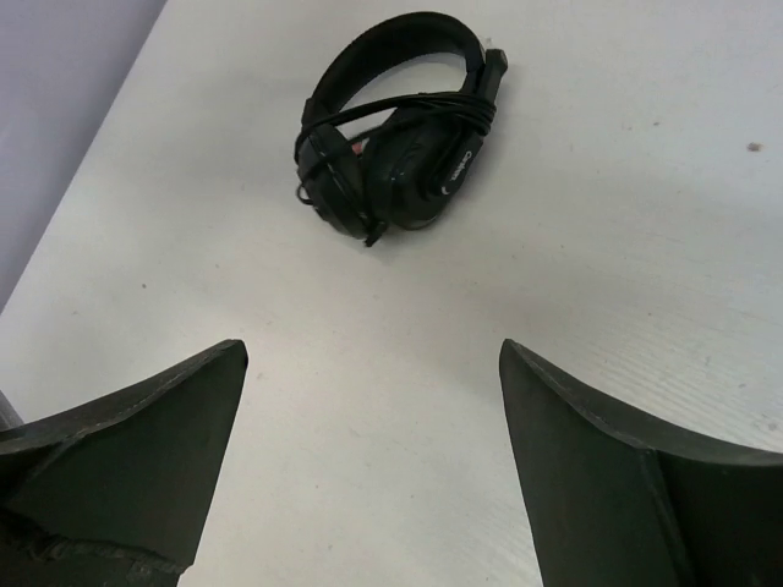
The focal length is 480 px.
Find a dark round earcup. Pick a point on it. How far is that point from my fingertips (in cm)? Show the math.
Where the fingertips would meet: pixel (371, 354), depth ≈ 14.9 cm
Dark round earcup: pixel (333, 182), depth ≈ 32.4 cm
Ahead = object depth − fingertip depth = 32.4 − 14.9 = 17.5 cm
Right of the fingertips ≈ -3.3 cm
Down from the fingertips ≈ -9.6 cm
Total distance = √(ahead² + right² + down²) = √(17.5² + (-3.3)² + (-9.6)²) = 20.2 cm
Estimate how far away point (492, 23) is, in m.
0.38
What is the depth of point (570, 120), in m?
0.33
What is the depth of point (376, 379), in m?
0.35
